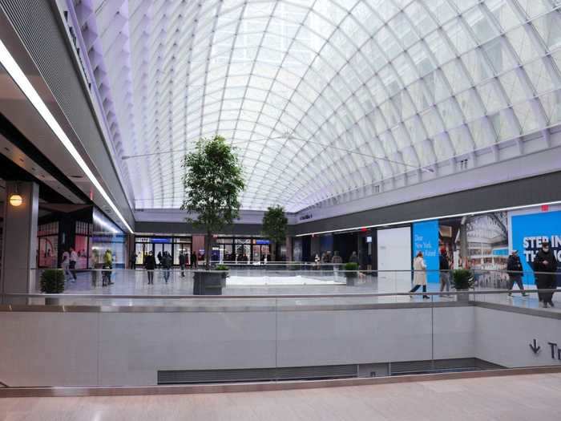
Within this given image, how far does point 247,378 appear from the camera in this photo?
7.29 m

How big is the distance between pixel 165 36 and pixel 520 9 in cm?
1669

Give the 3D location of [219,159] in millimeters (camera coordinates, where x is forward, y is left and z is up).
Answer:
(25312, 2981, 2487)

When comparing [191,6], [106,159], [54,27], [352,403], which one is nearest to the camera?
[352,403]

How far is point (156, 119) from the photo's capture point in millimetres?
39125

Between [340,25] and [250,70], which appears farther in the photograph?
[250,70]

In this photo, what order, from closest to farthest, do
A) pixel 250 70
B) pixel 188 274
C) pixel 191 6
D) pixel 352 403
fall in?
pixel 352 403 → pixel 188 274 → pixel 191 6 → pixel 250 70

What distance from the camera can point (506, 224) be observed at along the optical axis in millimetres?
27750

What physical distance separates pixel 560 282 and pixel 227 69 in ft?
103

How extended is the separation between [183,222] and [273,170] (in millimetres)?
14359

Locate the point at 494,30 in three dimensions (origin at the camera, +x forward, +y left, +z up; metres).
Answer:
(25.86, -10.75, 9.03)

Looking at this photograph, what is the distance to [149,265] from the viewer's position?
31609mm

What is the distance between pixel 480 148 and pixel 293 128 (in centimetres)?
2335

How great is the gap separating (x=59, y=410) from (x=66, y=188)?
63.4 feet

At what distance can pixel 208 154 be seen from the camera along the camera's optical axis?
25.3m

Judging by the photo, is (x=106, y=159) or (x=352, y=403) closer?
(x=352, y=403)

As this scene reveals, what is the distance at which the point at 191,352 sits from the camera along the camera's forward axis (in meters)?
7.89

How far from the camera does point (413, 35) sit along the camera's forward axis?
3070 centimetres

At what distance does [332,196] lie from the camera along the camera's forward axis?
5503 centimetres

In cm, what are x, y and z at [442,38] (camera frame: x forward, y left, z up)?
(2894, -914, 966)

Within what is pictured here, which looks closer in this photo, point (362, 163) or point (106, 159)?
point (106, 159)

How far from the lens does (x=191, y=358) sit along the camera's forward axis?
7723mm

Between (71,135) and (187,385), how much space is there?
8.15m
